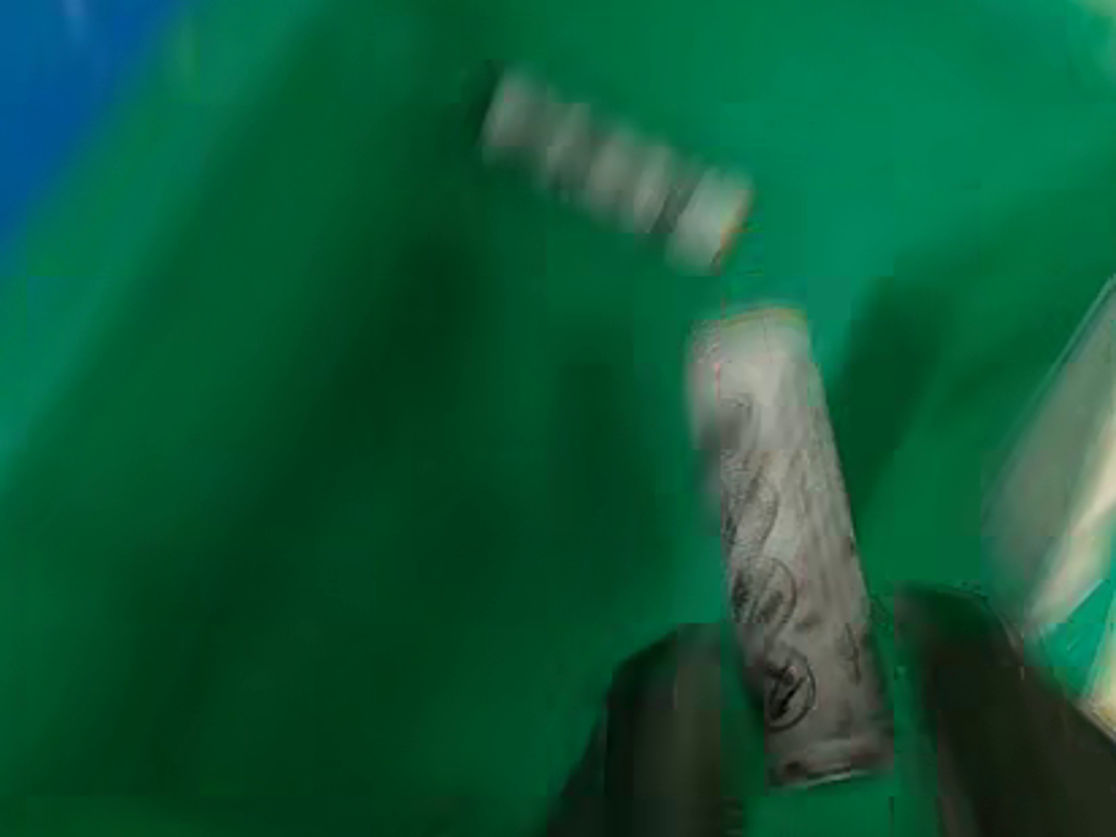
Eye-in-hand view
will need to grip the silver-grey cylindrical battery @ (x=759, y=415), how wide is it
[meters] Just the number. 0.014
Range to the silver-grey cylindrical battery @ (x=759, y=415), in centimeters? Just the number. 11.8
